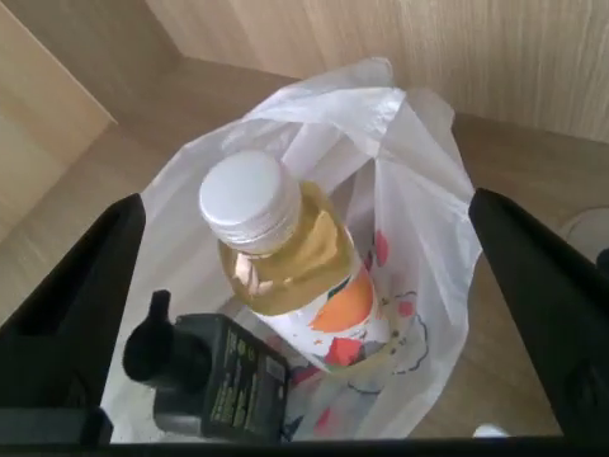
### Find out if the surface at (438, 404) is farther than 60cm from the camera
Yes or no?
No.

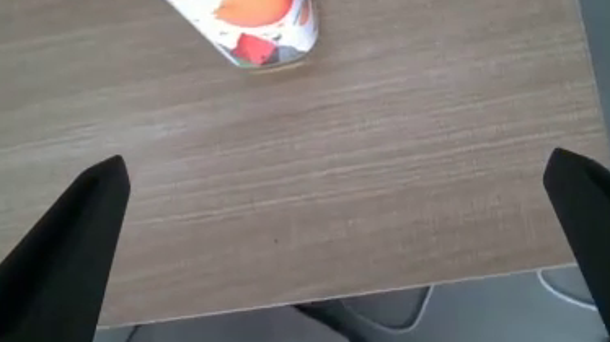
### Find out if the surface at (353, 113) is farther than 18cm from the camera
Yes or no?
Yes.

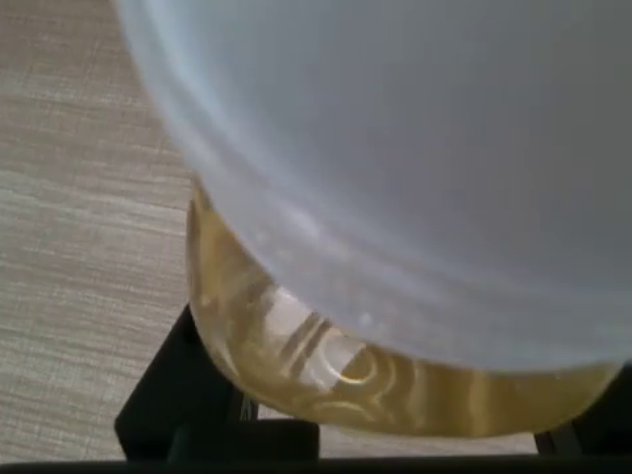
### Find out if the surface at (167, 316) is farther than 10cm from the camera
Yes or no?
Yes.

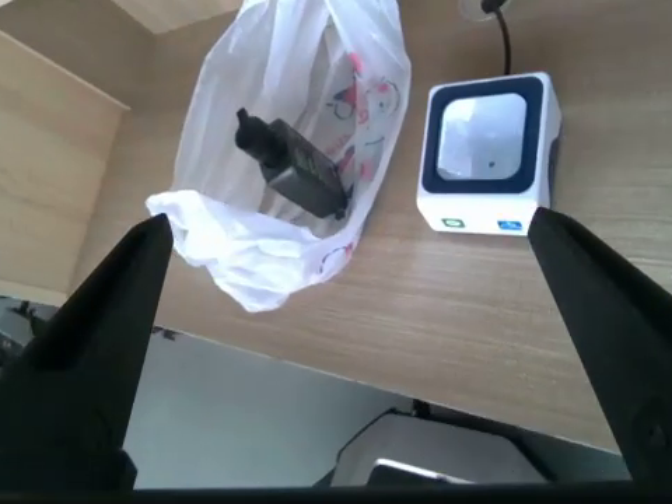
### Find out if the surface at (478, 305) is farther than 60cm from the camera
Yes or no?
No.

